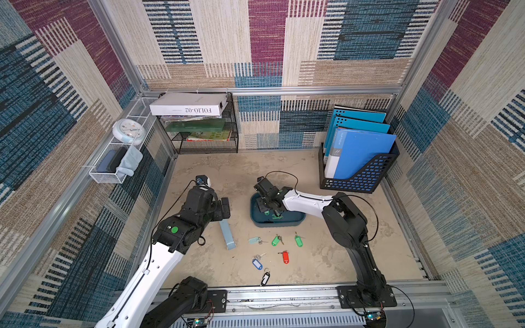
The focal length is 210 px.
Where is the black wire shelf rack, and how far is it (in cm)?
(188, 134), 103.3 cm
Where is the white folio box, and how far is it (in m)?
(196, 103), 0.832 m
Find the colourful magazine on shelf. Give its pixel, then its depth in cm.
(211, 135), 102.2 cm
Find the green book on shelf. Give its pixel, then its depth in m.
(212, 124), 1.034 m
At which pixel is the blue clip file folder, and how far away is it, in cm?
(352, 150), 89.1 cm
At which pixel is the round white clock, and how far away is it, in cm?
(128, 130), 76.3 cm
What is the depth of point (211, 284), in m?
0.797
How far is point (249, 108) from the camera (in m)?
1.057
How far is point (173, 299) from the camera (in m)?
0.576
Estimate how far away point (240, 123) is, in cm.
112.6
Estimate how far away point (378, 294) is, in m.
0.647
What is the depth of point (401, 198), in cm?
101.9
